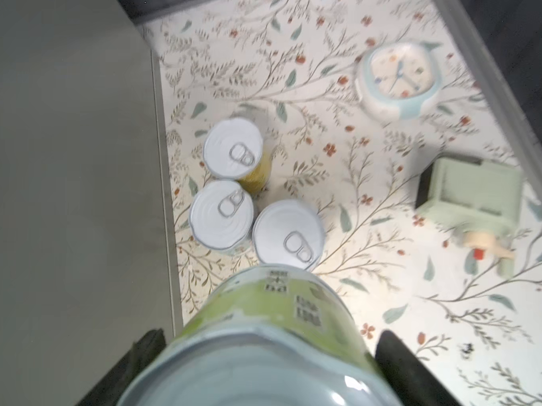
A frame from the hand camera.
how far away is the spot at pixel (432, 88) from the camera in this shot
Give it in centimeters. Roughly is fine. Format: JSON
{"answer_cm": 32}
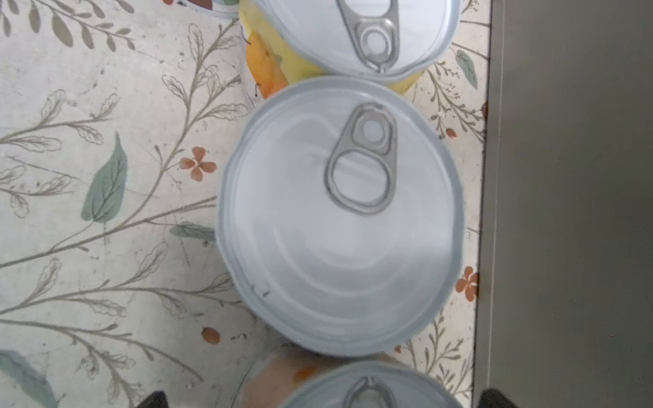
how far away is the counter wall at (636, 185) from the camera in this shot
Give it in centimeters. Roughly is fine. Format: JSON
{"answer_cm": 11}
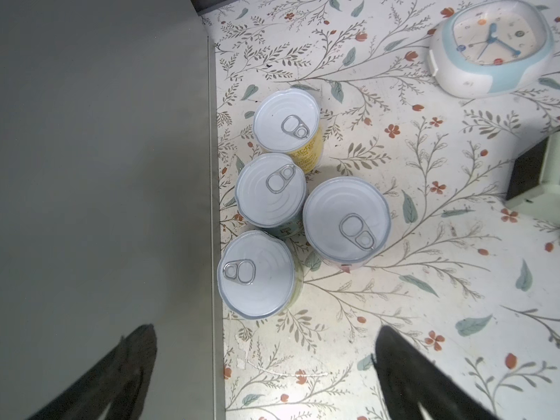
how far away is the pale blue clock at (490, 47) from the camera in this shot
Give it in centimeters. Roughly is fine. Format: JSON
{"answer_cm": 26}
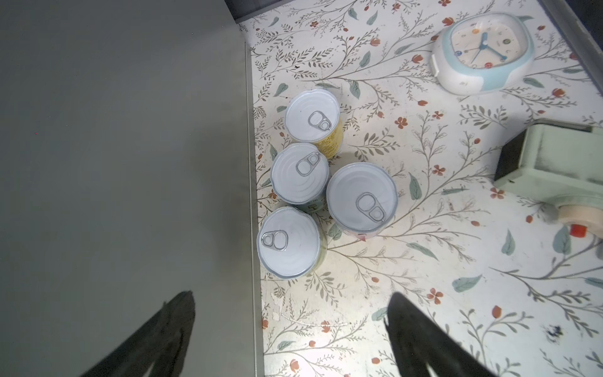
how far away is the spot at pixel (375, 262) from the camera in this shot
Give it in centimeters. Roughly is fine. Format: JSON
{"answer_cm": 26}
